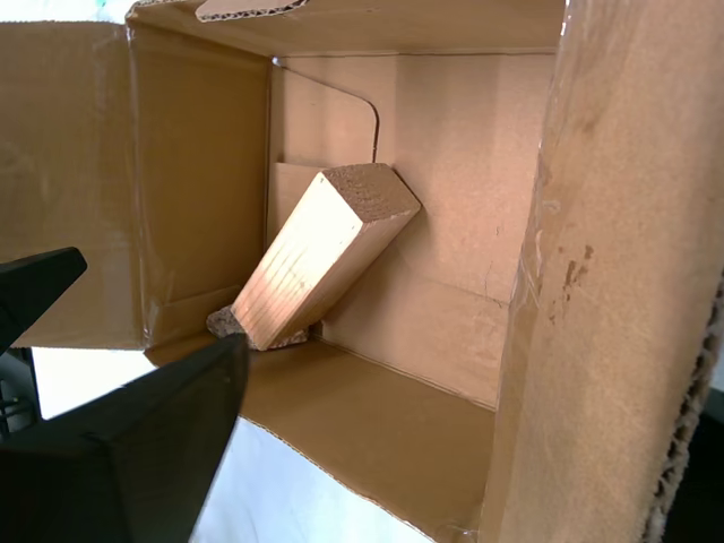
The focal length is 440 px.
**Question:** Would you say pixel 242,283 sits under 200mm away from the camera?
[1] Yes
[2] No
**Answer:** 2

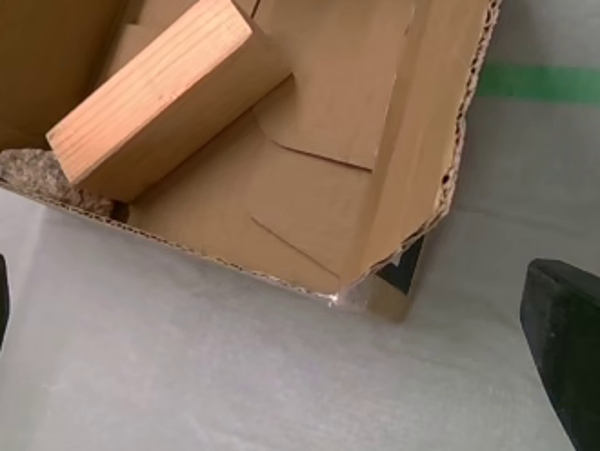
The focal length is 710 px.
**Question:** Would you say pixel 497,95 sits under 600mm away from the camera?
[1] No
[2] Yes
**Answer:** 2

